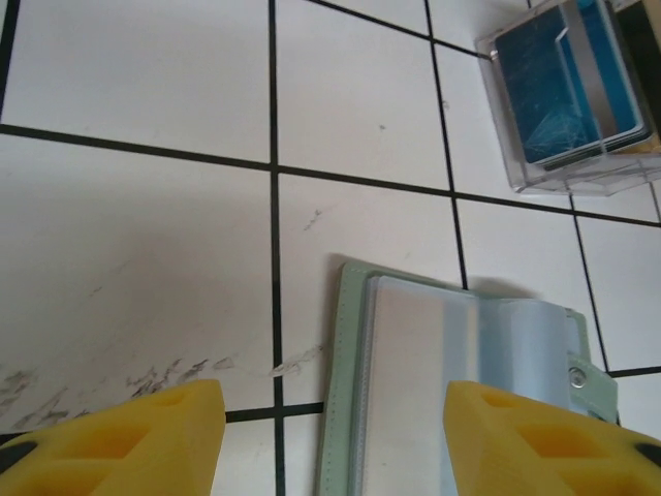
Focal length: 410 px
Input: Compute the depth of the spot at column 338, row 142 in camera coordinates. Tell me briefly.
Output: Close to 19.7cm.
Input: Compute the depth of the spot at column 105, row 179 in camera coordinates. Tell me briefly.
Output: Close to 14.9cm.
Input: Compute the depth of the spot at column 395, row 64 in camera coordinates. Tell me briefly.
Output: Close to 22.6cm.
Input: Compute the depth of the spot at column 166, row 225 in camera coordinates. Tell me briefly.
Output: Close to 15.4cm.
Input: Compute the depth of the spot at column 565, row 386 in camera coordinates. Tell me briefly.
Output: Close to 20.3cm.
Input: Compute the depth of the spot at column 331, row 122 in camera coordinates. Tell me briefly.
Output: Close to 19.8cm.
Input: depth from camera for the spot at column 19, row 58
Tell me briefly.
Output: Estimated at 14.7cm.
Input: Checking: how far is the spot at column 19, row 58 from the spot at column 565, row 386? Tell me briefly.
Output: Looks like 27.5cm.
